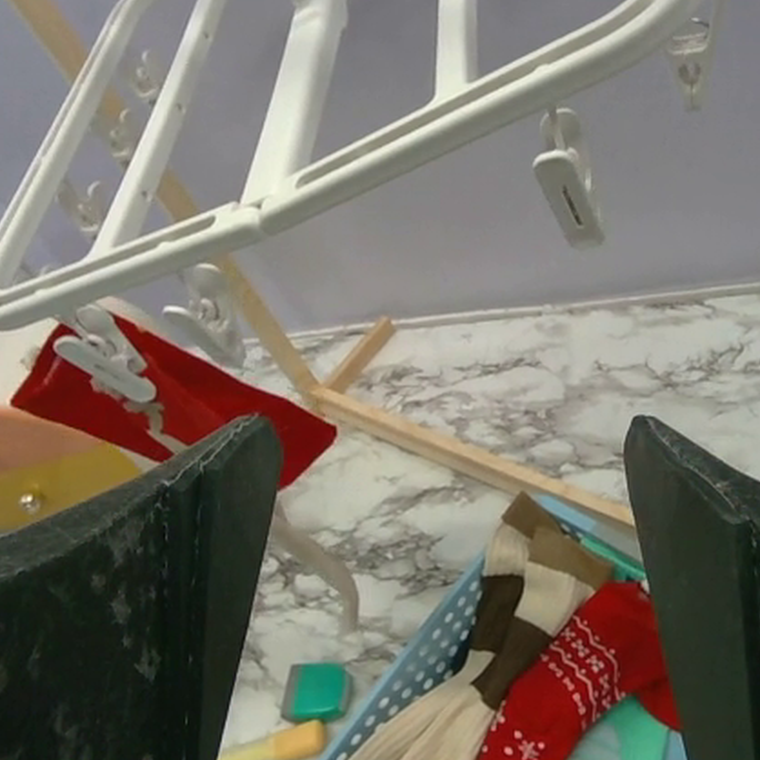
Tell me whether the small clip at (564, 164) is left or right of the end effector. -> Right.
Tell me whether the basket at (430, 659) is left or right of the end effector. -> Left.
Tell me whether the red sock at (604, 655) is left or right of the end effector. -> Right.
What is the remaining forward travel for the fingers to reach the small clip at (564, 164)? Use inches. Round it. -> Around 5 inches.
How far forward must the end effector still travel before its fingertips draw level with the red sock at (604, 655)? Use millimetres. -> Around 70 millimetres.
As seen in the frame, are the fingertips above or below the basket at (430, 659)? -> Above.
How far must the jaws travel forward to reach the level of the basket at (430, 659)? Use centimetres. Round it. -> Around 8 centimetres.
